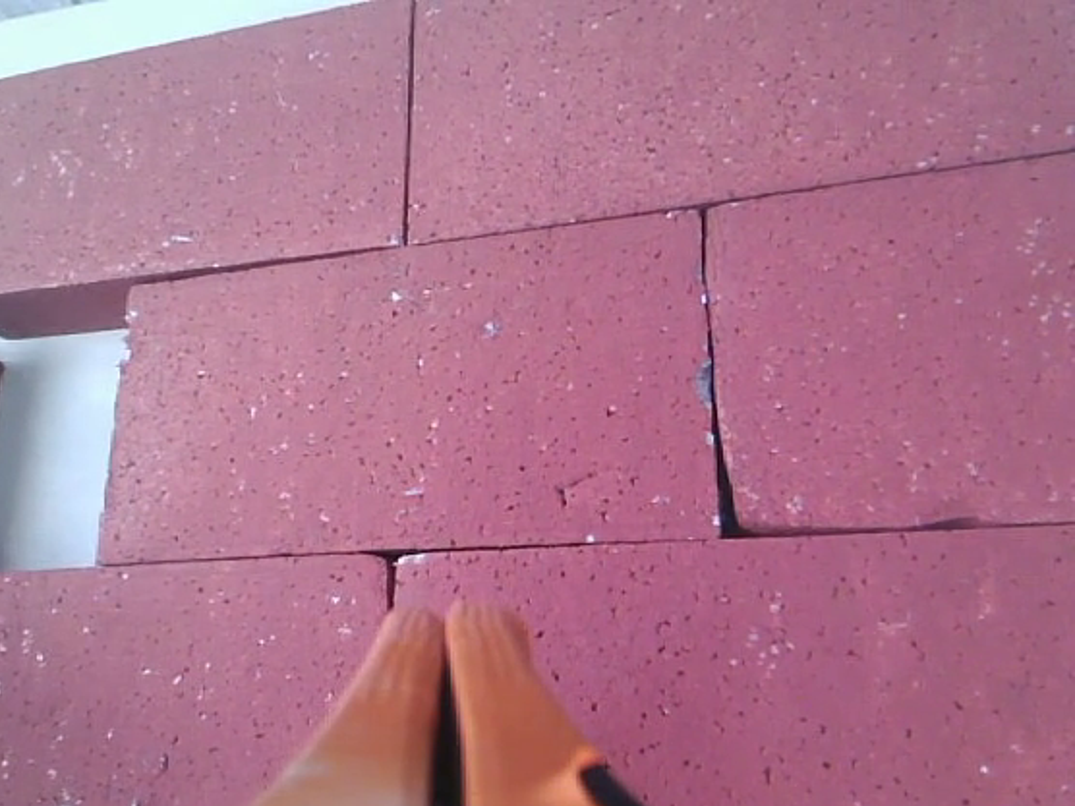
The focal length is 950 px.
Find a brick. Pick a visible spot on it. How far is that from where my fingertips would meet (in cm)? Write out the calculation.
Where the fingertips would meet: pixel (449, 676), depth ≈ 12.0 cm
Brick: pixel (896, 314), depth ≈ 30.7 cm
Ahead = object depth − fingertip depth = 30.7 − 12.0 = 18.7 cm
Right of the fingertips ≈ 14.2 cm
Down from the fingertips ≈ -6.7 cm
Distance = √(ahead² + right² + down²) = √(18.7² + 14.2² + (-6.7)²) = 24.4 cm
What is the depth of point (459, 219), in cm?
36.8
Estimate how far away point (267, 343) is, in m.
0.380
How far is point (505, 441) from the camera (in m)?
0.337
